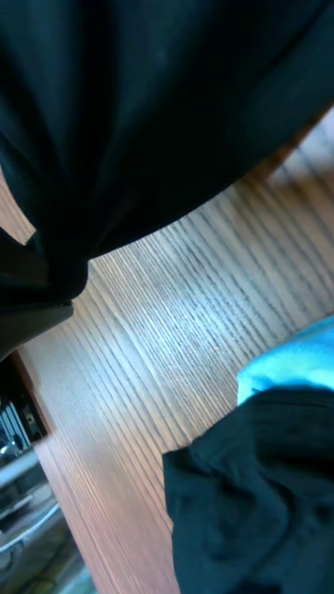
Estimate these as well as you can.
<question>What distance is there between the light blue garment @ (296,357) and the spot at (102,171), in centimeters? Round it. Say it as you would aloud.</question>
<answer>fourteen centimetres</answer>
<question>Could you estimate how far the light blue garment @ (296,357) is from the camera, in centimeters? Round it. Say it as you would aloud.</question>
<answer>eleven centimetres</answer>
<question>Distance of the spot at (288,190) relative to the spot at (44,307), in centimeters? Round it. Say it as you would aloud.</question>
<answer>ten centimetres</answer>
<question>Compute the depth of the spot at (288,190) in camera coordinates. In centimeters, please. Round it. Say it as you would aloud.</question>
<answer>twelve centimetres</answer>
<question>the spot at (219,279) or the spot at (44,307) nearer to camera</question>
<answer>the spot at (44,307)</answer>
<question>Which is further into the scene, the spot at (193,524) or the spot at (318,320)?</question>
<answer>the spot at (193,524)</answer>
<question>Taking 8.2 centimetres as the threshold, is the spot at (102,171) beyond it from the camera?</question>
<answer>yes</answer>
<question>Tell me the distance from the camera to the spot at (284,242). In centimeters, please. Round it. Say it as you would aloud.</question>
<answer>thirteen centimetres</answer>
